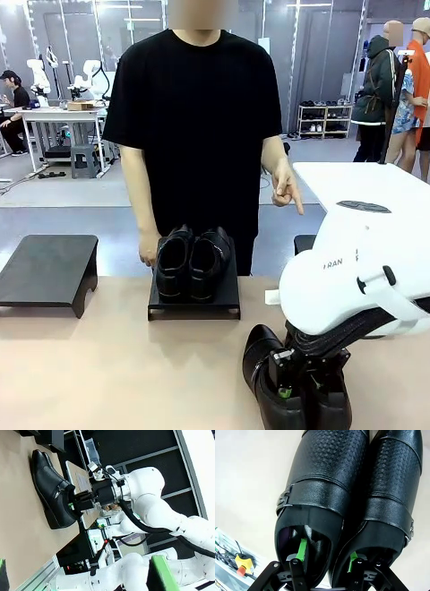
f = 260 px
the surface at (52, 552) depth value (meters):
0.8
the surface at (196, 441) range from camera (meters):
4.3
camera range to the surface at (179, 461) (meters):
4.6
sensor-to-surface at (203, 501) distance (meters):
4.3
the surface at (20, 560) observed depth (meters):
0.5
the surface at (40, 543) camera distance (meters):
0.7
